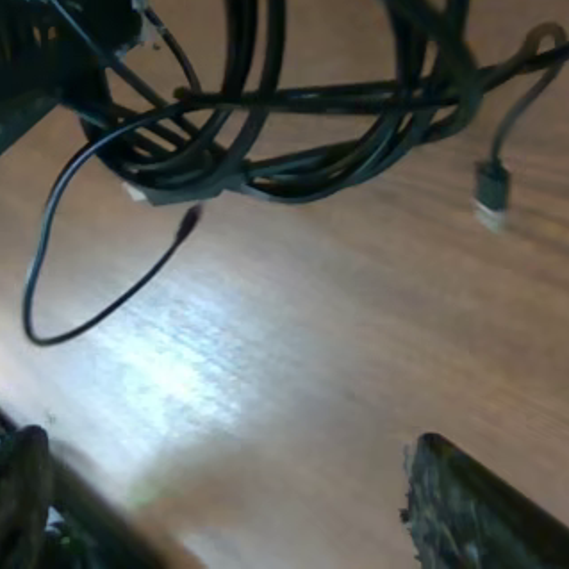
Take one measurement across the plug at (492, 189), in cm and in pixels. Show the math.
Physical size ≈ 3.1 cm
Edge pixels: (492, 161), (492, 229)
Size in the image = 229 − 161 = 68 px
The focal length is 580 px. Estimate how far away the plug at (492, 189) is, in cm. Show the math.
Depth = focal length × physical size ÷ size in the image = 580 × 3.1 ÷ 68 = 26.4 cm
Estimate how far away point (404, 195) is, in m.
0.292
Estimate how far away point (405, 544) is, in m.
0.302
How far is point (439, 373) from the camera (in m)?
0.285
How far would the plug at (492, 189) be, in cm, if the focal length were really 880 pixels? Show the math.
Depth = focal length × physical size ÷ size in the image = 880 × 3.1 ÷ 68 = 40.1 cm
